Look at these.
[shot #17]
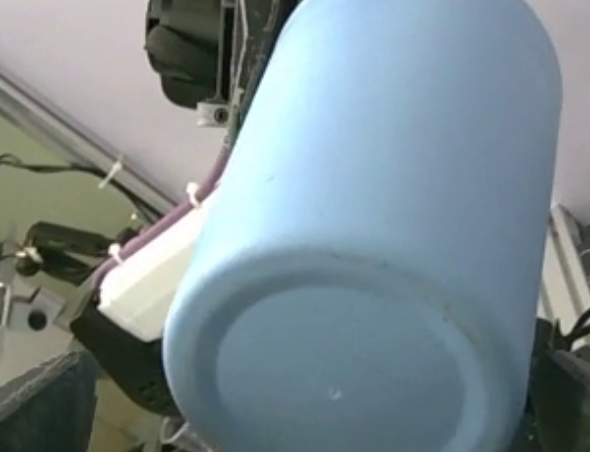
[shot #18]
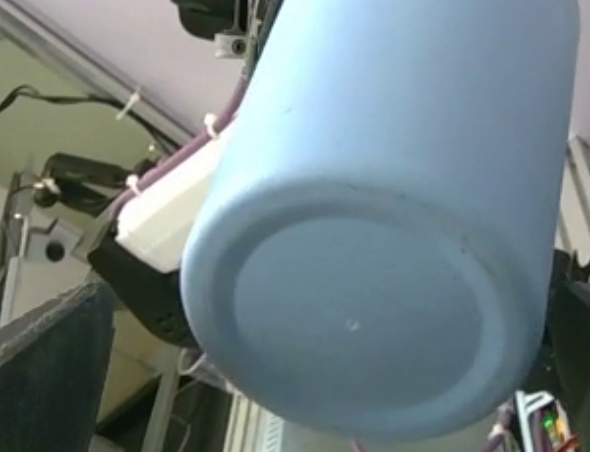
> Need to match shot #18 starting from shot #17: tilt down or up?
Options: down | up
down
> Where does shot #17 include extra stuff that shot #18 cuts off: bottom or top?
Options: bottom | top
top
